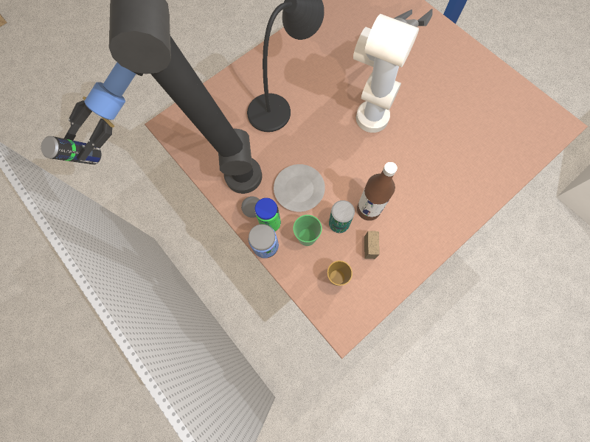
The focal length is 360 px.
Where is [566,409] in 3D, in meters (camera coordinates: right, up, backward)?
(1.252, -0.874, -1.655)

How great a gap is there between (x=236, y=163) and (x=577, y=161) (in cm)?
205.0

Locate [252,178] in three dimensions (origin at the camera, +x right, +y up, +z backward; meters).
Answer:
(-0.135, 0.135, -1.139)

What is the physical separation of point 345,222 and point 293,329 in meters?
0.97

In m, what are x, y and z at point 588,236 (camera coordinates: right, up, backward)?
(1.550, -0.084, -1.893)

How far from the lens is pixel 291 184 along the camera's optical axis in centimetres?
116.3

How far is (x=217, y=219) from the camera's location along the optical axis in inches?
77.67

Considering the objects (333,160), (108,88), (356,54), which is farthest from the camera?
(333,160)

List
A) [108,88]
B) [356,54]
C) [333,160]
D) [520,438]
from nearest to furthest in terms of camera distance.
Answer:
[108,88] → [356,54] → [333,160] → [520,438]

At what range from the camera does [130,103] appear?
2210 millimetres

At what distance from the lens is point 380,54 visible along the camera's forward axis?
80.8 centimetres

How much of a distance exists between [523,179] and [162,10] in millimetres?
1128

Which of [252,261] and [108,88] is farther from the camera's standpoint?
[252,261]

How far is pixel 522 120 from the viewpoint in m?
1.22

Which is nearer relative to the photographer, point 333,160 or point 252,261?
point 333,160

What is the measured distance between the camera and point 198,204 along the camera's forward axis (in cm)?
200.1

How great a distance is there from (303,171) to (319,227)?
0.752 feet

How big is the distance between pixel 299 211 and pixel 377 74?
0.45 meters

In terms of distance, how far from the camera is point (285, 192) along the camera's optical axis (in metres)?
1.16

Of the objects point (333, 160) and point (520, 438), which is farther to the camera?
point (520, 438)

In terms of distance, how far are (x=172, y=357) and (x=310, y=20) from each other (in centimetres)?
98.0

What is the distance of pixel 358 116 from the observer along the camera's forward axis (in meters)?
1.20

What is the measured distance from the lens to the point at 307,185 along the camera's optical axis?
3.809 feet
